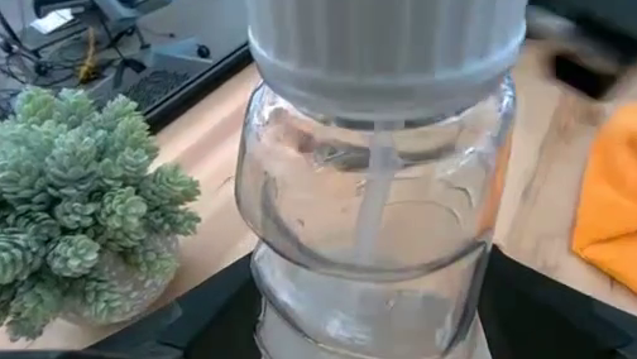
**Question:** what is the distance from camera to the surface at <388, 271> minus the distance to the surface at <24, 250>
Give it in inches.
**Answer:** About -4.5 in.

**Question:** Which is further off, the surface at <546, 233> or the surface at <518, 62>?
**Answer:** The surface at <518, 62> sits farther back.

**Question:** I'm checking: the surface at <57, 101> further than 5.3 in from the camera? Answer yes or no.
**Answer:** Yes

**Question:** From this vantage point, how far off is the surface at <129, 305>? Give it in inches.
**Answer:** 10.0 in from the camera.

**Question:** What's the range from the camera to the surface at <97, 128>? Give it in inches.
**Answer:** Estimated at 9.6 in.

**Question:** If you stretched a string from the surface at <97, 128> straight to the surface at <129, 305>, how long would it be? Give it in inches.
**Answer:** I get 4.3 in.

